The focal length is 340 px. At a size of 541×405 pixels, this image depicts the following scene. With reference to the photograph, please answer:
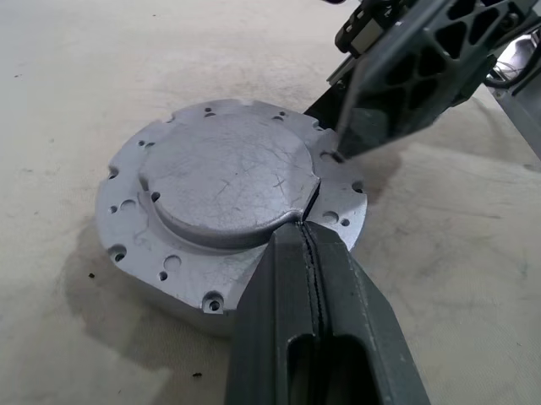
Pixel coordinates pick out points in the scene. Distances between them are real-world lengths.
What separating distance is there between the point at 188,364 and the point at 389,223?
0.107m

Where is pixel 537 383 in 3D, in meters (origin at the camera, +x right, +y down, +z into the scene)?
(0.095, 0.062, 0.116)

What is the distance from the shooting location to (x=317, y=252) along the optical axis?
0.075m

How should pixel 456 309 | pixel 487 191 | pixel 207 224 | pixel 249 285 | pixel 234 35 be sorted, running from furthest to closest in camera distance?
pixel 234 35 > pixel 487 191 > pixel 456 309 > pixel 207 224 > pixel 249 285

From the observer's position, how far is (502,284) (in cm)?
14.2

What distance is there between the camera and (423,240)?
154 millimetres

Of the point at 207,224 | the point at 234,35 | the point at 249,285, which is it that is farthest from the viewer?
the point at 234,35

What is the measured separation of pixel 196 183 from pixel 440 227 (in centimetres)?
12.0

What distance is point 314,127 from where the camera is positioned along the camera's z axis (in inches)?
5.55

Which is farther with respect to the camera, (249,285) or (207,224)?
(207,224)

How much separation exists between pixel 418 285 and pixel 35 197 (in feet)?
0.586

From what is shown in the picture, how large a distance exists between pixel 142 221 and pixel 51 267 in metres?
0.058

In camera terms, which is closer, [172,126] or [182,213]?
[182,213]

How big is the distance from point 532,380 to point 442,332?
32mm

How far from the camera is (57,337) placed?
115 mm

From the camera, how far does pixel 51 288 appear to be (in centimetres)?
12.6

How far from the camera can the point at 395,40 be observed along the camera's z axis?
0.091m

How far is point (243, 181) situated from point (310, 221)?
0.093 feet

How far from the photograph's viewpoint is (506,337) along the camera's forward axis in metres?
0.126

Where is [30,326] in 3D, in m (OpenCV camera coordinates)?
(-0.086, 0.042, 0.117)

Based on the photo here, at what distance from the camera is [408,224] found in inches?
6.27

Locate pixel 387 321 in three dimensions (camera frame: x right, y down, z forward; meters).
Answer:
(0.022, 0.021, 0.063)

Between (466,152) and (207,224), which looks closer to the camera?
(207,224)
